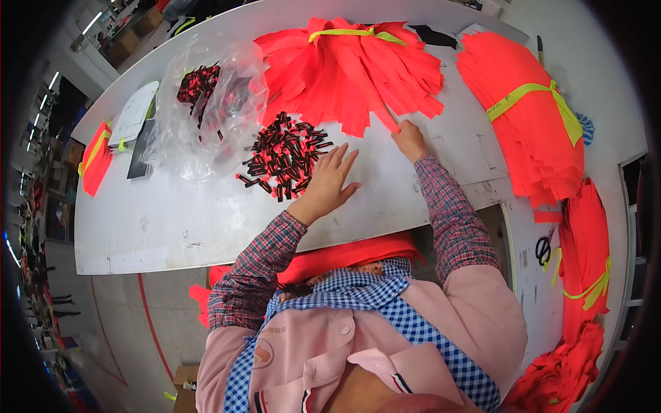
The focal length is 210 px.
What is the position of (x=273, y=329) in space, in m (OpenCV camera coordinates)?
(-0.068, 0.142, 0.216)

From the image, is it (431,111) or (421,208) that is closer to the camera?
(421,208)

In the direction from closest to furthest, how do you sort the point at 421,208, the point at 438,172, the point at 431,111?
the point at 438,172 → the point at 421,208 → the point at 431,111

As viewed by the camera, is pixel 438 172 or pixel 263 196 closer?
pixel 438 172

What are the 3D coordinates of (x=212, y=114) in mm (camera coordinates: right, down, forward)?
(-361, -288, 523)

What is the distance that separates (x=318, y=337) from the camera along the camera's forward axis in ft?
0.676

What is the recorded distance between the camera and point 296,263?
1.674 ft

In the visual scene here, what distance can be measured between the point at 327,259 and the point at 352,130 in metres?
0.348

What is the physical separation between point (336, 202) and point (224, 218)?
326mm

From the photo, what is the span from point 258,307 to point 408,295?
245 millimetres

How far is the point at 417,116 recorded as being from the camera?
56.0cm

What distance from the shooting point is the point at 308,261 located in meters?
0.515

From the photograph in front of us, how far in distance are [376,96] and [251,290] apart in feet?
1.925

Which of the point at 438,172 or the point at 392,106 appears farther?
the point at 392,106

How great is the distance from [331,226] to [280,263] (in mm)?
182

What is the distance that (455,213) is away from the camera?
337mm

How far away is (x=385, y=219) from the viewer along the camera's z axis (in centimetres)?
51.3

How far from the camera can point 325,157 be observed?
425 mm

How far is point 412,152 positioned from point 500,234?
46.4 cm

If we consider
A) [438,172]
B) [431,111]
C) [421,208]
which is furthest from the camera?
[431,111]

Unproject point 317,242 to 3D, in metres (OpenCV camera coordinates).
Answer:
(-0.034, 0.080, 0.509)

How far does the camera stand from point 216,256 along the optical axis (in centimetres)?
50.3

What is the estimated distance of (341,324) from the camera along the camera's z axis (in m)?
0.221
